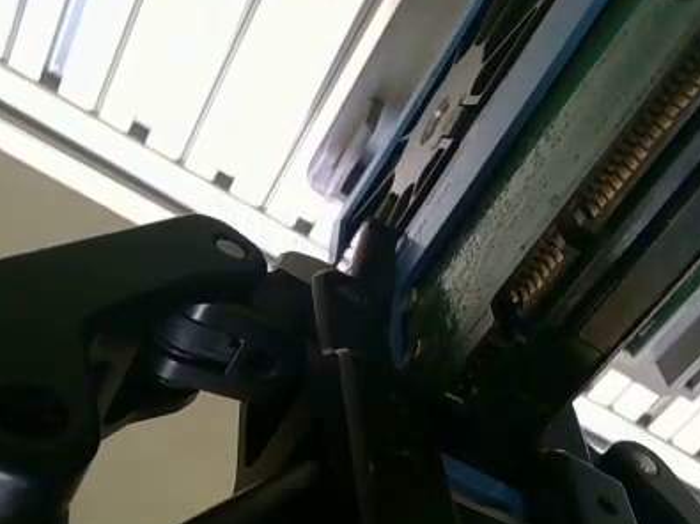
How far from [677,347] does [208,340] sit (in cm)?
26.1

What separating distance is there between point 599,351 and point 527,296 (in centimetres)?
1.3

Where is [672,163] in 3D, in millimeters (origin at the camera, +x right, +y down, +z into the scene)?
(41, -13, 88)

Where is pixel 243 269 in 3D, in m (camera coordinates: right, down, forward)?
(-0.016, 0.001, 0.110)

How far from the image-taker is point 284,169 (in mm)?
314

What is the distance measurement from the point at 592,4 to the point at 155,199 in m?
0.26

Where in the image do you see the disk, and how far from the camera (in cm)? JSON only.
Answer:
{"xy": [591, 160], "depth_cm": 9.3}

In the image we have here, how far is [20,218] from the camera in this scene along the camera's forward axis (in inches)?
51.39

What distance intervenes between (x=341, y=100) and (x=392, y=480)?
0.777 ft

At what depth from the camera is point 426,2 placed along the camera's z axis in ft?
0.90

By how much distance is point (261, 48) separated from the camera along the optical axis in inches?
11.54

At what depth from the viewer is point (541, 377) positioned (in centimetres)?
10.2

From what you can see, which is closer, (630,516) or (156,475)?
(630,516)

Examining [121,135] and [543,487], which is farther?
[121,135]

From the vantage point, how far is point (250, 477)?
0.326 ft

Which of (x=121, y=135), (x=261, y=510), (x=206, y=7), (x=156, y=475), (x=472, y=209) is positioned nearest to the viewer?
(x=261, y=510)

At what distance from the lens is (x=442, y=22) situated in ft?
0.91

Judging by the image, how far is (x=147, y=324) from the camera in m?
0.10
